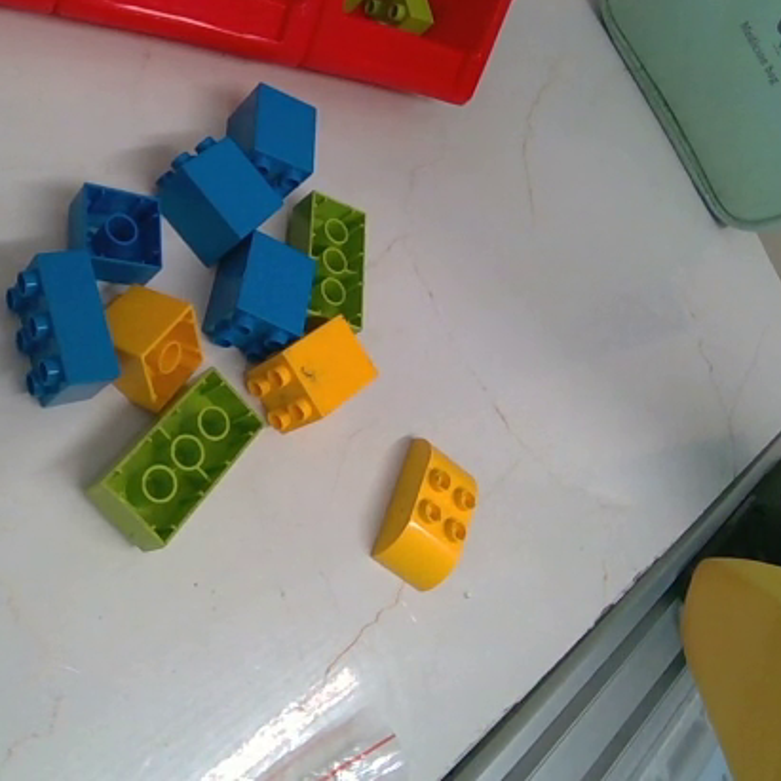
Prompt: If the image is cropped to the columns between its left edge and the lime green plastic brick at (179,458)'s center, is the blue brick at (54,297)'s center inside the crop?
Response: yes

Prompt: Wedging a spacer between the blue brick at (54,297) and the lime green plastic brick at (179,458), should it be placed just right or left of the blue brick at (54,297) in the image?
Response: right

